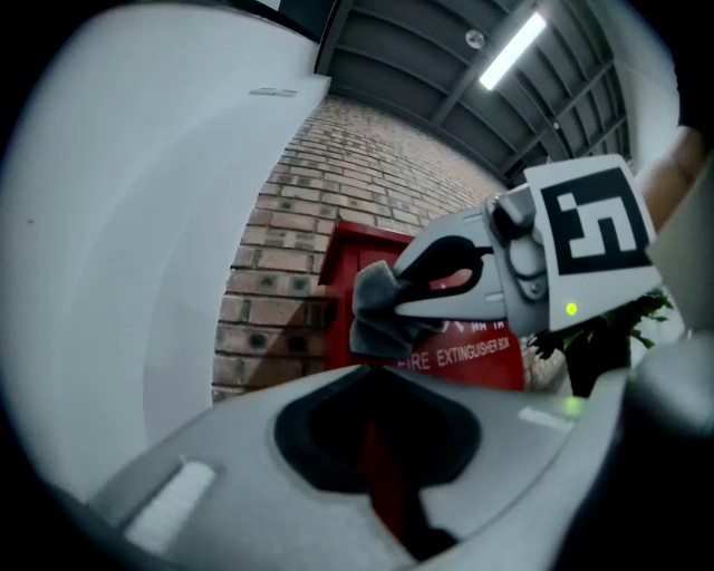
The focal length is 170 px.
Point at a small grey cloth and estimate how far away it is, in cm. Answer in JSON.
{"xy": [385, 334], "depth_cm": 14.5}
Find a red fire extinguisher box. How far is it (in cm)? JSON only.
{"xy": [472, 354], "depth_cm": 19.0}
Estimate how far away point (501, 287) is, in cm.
9.8
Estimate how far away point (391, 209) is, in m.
0.563
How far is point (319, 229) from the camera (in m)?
0.428
